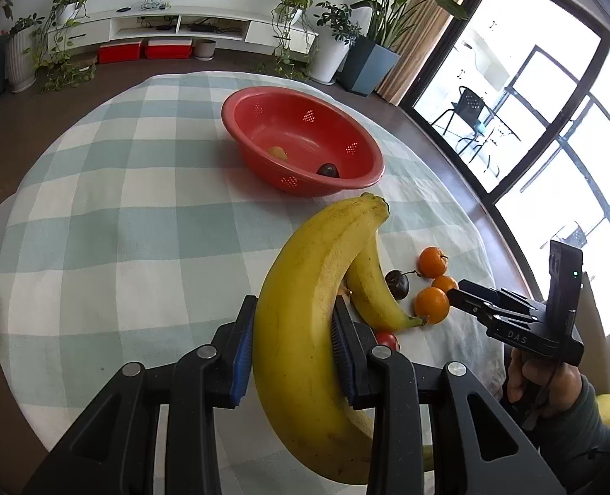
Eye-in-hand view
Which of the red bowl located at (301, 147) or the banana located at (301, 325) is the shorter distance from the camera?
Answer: the banana
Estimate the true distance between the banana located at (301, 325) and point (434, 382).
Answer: 2.1 inches
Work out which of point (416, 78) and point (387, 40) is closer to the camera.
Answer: point (387, 40)
